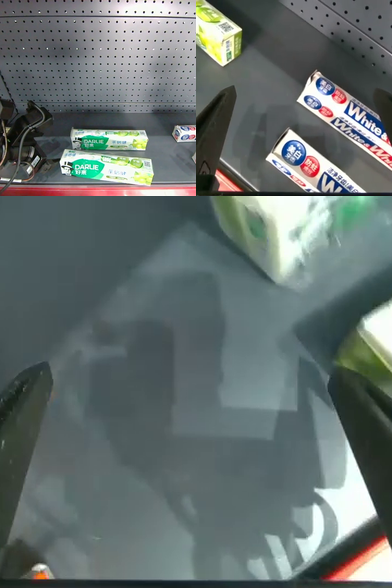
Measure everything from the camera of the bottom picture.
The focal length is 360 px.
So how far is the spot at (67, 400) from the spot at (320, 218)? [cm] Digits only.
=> 13.8
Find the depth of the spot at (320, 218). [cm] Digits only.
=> 13.7
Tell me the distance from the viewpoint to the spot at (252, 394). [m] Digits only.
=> 0.163
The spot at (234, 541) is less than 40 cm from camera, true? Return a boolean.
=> true
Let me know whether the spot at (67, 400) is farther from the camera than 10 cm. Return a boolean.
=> true
